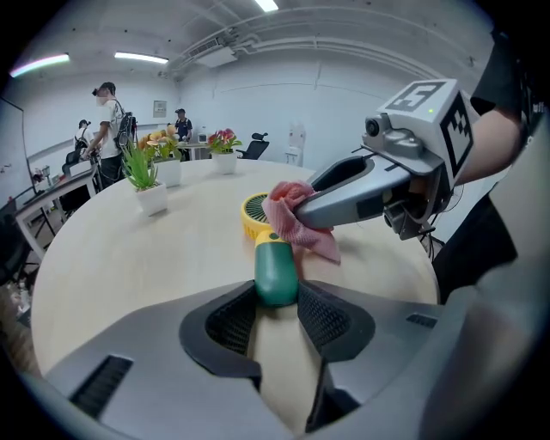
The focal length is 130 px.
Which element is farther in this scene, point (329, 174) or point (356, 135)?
point (356, 135)

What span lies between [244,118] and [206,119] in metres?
1.344

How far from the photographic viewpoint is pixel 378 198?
0.087 meters

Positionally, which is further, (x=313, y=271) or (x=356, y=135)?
(x=356, y=135)

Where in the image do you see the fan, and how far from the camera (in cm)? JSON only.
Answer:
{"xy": [275, 268], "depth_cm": 10.9}

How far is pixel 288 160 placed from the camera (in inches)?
97.66

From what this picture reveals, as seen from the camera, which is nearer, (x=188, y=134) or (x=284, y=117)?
(x=284, y=117)

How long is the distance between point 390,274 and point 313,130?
2.875 m

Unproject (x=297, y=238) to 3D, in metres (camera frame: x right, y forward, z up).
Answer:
(0.021, 0.118, -0.019)

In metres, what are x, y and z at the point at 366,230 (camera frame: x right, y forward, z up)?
(0.181, 0.228, -0.026)

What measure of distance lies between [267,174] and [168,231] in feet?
1.328

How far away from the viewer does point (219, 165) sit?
406 millimetres

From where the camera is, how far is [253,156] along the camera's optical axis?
7.295 ft

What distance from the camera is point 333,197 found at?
103 mm

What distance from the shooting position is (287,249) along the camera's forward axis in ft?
0.395

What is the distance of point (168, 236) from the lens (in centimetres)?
14.8

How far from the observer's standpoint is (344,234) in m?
0.208

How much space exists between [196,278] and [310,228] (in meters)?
0.123
